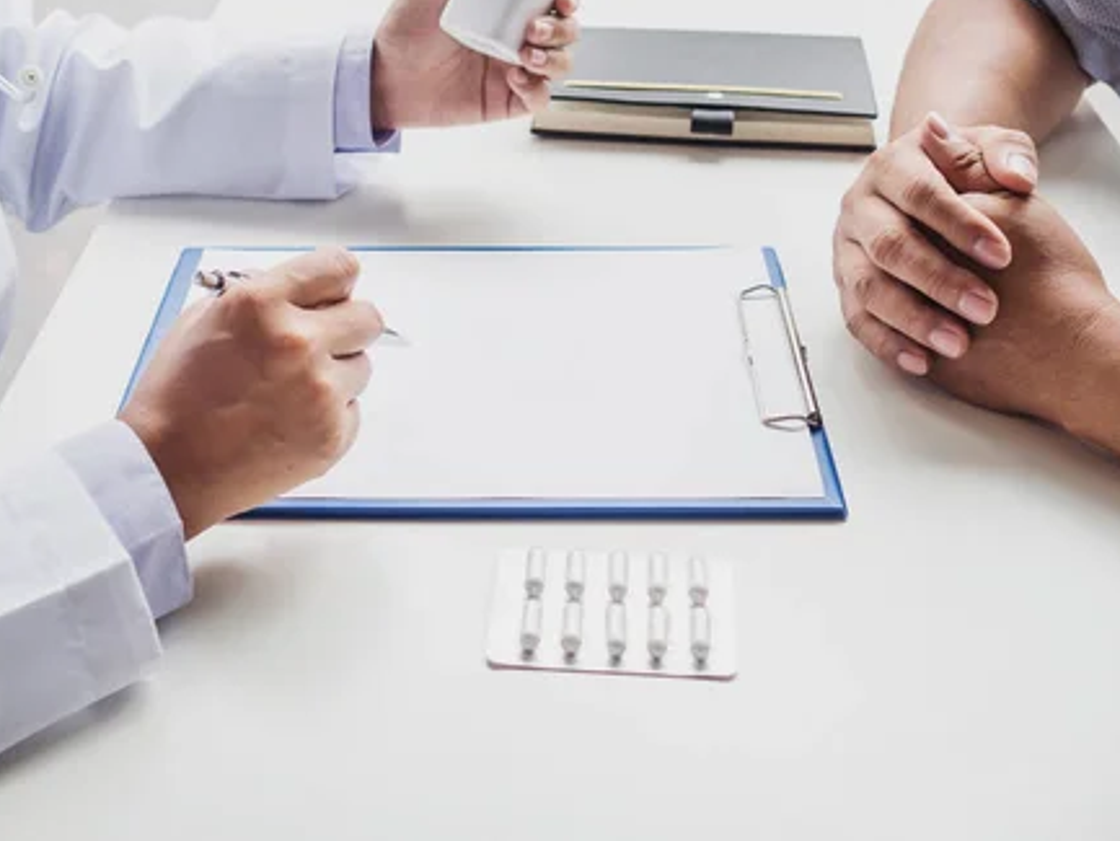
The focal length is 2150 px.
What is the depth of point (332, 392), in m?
0.91
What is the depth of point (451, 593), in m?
0.88
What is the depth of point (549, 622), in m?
0.86
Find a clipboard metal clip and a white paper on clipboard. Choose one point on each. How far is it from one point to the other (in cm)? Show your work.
Clipboard metal clip: pixel (797, 358), depth ≈ 100.2 cm
White paper on clipboard: pixel (570, 379), depth ≈ 98.7 cm
Gap across the image ≈ 10.7 cm
Depth gap = 100.2 - 98.7 = 1.5 cm
Distance = √(gap across the image² + depth gap²) = √(10.7² + 1.5²) = 10.8 cm
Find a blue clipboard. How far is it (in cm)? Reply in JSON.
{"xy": [513, 505], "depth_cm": 91.4}
